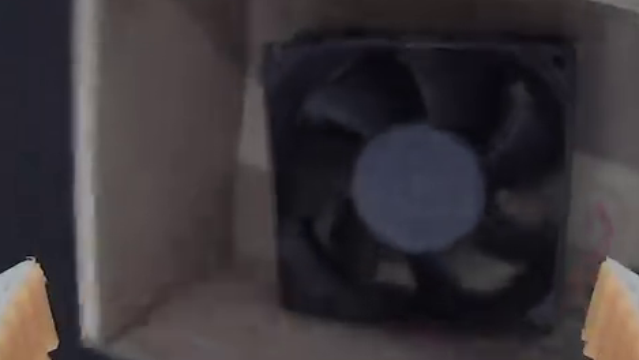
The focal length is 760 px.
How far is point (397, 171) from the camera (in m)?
0.214
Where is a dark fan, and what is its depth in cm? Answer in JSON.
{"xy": [420, 150], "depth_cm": 21.0}
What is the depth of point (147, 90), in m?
0.214
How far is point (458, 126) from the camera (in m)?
0.214
